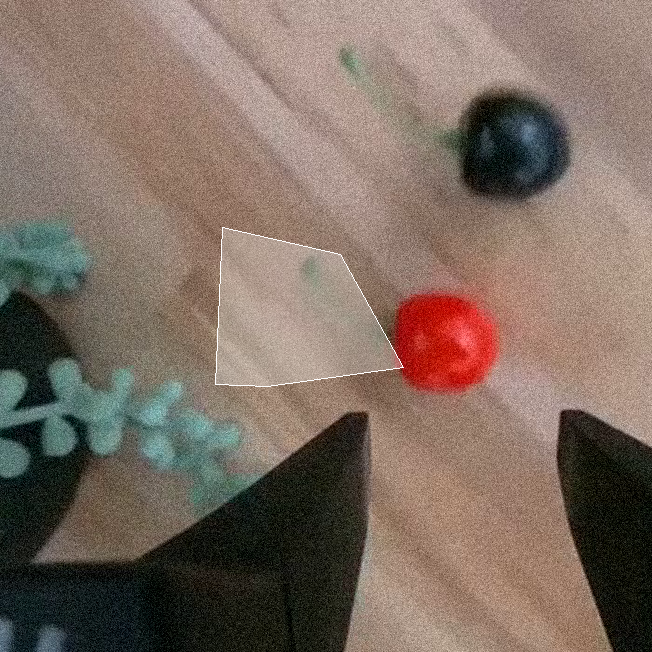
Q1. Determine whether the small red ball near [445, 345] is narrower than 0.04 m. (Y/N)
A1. Y

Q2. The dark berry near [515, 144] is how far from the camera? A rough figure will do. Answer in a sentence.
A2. Measured from the camera, the dark berry near [515, 144] is 0.12 m away.

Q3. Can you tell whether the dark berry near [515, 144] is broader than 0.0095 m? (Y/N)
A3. Y

